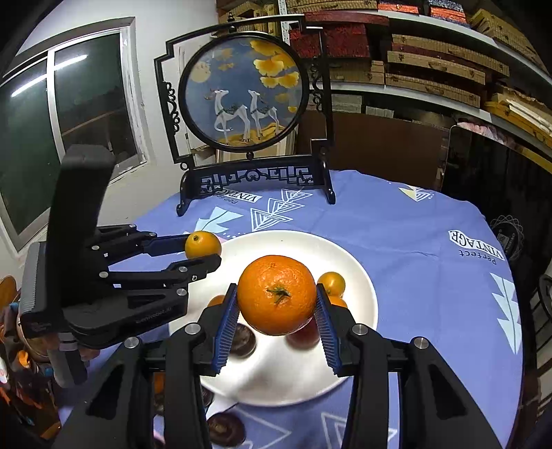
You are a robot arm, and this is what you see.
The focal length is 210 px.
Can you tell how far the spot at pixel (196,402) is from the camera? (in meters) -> Somewhere near 0.042 meters.
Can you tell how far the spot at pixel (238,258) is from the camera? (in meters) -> Somewhere near 0.325 meters.
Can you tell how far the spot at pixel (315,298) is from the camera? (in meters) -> Somewhere near 0.110 meters.
